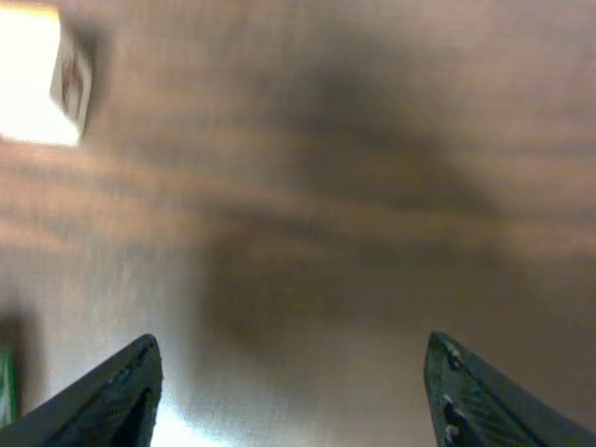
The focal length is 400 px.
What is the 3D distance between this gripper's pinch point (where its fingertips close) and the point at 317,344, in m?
0.055

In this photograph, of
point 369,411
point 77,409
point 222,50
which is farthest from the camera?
point 222,50

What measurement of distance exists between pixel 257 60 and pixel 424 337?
0.130 meters

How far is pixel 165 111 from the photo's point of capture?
0.159 meters

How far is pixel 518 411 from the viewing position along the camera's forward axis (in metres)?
0.063

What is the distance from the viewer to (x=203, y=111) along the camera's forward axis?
0.528ft

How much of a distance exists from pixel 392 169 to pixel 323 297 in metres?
0.059

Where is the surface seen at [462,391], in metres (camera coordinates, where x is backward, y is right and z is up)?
(-0.072, 0.029, -0.030)

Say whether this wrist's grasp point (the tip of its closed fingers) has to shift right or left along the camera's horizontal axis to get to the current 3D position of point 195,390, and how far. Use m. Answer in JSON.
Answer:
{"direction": "left", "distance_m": 0.033}

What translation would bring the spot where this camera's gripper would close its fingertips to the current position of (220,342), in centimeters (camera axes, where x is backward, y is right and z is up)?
(-4.9, -2.5, -0.8)

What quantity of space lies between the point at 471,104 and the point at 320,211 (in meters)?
0.083

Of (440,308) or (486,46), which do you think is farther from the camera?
(486,46)

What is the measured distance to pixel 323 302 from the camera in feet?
0.497

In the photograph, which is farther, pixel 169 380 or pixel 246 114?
pixel 246 114

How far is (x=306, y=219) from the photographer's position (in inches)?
6.19

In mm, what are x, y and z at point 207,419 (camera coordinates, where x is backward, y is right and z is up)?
(-138, -31, -68)

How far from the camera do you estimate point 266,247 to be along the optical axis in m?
0.153

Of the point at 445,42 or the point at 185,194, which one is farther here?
the point at 445,42

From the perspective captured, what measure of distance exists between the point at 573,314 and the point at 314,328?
105 mm

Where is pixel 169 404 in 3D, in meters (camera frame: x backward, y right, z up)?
(-0.138, -0.045, -0.063)

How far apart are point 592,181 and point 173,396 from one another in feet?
0.629

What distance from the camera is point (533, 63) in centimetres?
18.5

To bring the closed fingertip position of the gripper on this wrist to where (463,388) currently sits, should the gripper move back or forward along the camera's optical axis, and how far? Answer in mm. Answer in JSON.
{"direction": "back", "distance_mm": 22}

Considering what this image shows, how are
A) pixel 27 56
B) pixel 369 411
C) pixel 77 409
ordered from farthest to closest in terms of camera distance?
pixel 369 411
pixel 27 56
pixel 77 409

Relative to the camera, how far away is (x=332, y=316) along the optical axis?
0.495 feet

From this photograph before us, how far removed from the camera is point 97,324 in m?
0.140

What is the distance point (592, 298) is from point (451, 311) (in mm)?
61
